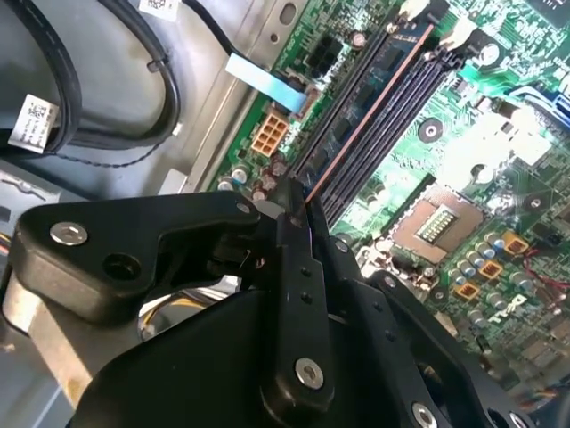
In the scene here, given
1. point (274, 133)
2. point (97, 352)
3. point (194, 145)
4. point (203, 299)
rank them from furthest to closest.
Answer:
1. point (203, 299)
2. point (194, 145)
3. point (274, 133)
4. point (97, 352)

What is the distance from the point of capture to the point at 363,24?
14.7 centimetres

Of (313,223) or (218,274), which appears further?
(313,223)

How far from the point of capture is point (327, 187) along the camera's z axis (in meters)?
0.176

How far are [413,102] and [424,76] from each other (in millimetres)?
11

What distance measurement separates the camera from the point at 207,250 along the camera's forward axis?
0.337 feet

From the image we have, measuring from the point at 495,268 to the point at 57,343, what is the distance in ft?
0.697

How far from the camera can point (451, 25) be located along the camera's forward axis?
135 millimetres

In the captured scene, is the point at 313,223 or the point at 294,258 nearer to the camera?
the point at 294,258

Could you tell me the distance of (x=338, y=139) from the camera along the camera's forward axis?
0.166 meters

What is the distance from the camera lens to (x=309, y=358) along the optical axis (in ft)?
0.215

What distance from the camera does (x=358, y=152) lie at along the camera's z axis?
0.554 ft

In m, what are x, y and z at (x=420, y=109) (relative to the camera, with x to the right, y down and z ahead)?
(0.062, -0.047, 0.159)

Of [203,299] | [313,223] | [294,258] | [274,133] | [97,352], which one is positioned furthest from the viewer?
[203,299]

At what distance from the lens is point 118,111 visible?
0.181 m

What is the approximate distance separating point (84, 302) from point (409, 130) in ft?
0.505

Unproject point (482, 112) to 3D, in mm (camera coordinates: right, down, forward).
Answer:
(93, -47, 165)

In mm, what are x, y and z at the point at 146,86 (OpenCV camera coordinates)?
(-69, -64, 176)

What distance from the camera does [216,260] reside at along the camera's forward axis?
4.19 inches

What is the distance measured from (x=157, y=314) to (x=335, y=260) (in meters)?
0.170

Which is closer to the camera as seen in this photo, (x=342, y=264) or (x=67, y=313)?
(x=67, y=313)

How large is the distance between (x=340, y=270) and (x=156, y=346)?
2.36 inches

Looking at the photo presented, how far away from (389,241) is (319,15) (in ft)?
0.391
